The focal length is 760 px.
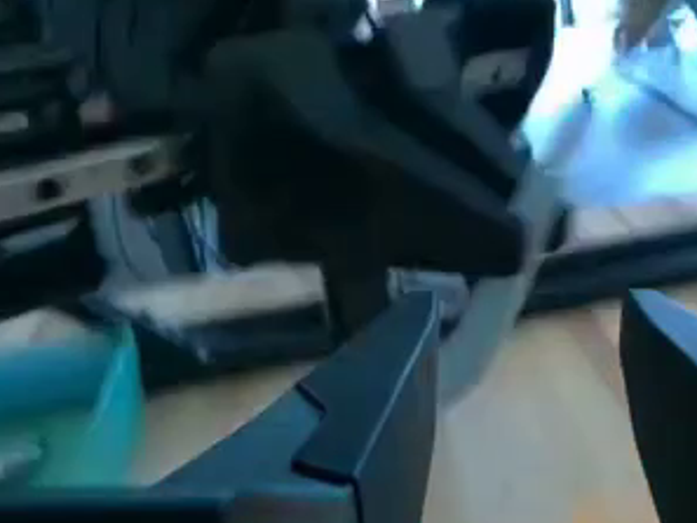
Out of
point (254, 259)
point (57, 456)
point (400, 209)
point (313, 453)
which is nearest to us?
point (313, 453)

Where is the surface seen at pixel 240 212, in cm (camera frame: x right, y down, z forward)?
(-2.5, -1.2, 19.0)

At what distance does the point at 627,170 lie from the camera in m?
3.014

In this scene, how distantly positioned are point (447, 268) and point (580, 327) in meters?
0.438

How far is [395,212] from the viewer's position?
0.574 feet

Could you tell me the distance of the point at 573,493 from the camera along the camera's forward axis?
43.2 cm

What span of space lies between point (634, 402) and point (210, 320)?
58.3cm

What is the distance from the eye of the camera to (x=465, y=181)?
167 mm

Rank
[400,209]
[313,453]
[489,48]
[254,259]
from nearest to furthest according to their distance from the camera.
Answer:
[313,453] → [400,209] → [254,259] → [489,48]

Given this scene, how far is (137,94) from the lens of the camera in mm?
202

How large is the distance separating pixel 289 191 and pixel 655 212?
2.002 ft

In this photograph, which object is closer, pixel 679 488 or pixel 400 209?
pixel 679 488

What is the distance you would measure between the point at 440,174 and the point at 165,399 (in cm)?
47.1

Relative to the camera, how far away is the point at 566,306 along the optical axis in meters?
0.610

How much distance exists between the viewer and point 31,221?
0.579ft

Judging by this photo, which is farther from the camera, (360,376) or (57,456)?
(57,456)

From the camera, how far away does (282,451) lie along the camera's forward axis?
0.066m

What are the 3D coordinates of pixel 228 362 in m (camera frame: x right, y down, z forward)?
(-0.087, 0.075, 0.612)

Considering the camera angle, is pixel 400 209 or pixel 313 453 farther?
pixel 400 209

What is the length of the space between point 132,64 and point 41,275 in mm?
60

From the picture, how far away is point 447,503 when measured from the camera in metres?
0.449

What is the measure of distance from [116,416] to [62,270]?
0.347 metres

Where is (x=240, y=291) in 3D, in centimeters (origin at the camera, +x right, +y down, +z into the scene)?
(-9.0, 2.5, 69.6)
